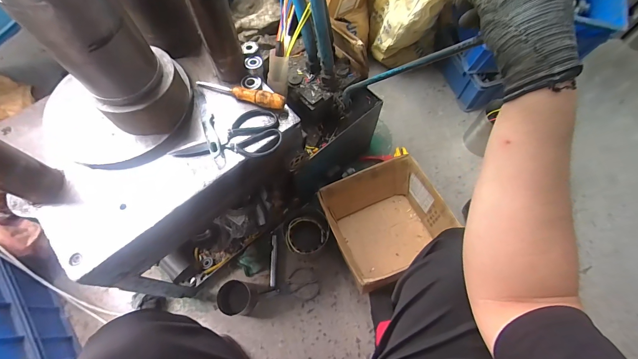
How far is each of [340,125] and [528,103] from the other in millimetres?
538

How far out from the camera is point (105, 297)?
88.6 centimetres

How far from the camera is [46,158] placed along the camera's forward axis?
54.5cm

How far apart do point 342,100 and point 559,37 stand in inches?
19.88

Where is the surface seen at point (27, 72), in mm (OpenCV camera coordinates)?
(-905, -333, 936)

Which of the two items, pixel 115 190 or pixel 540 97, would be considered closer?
pixel 540 97

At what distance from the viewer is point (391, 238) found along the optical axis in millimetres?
924

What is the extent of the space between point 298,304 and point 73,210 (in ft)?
1.952

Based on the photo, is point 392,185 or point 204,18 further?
point 392,185

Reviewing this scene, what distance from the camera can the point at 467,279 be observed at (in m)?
0.370

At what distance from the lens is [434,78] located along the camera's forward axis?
126.5cm

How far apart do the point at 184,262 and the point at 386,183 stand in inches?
25.12

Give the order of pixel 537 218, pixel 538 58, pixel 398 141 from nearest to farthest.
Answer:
1. pixel 538 58
2. pixel 537 218
3. pixel 398 141

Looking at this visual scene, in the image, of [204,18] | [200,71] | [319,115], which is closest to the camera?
[204,18]

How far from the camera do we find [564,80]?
260 millimetres

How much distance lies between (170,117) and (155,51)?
0.398ft

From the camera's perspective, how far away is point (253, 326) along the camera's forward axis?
0.851 meters

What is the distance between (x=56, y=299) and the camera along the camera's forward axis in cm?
86.1

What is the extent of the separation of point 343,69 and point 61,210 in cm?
64.2

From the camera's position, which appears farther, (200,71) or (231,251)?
(231,251)

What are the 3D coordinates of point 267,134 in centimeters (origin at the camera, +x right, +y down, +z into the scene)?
(-9.9, -8.6, 57.4)

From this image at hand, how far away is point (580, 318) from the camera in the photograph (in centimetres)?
29.4

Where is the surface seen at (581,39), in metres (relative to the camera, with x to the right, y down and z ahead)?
(0.780, -0.417, 0.897)
